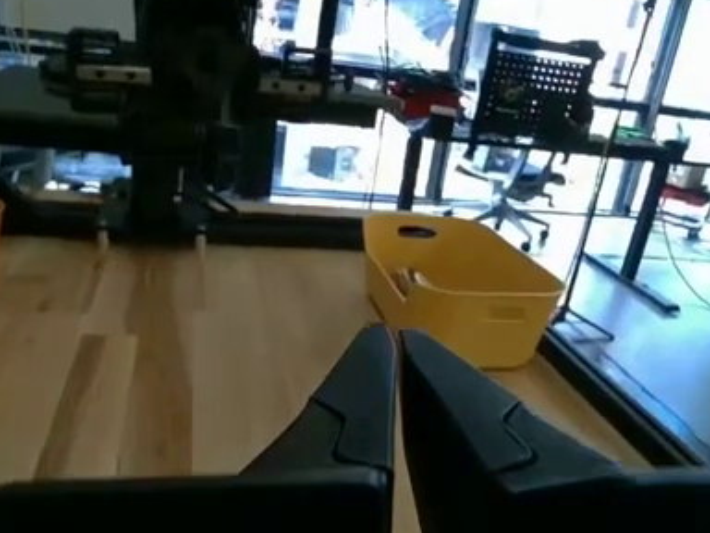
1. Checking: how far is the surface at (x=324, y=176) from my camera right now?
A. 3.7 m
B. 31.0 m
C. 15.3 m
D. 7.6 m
A
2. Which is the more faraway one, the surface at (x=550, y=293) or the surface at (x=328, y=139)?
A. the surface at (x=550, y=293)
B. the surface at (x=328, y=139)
B
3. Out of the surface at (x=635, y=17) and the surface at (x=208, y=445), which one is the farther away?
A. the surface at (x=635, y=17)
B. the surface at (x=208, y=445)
A
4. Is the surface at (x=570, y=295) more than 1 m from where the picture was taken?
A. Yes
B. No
A
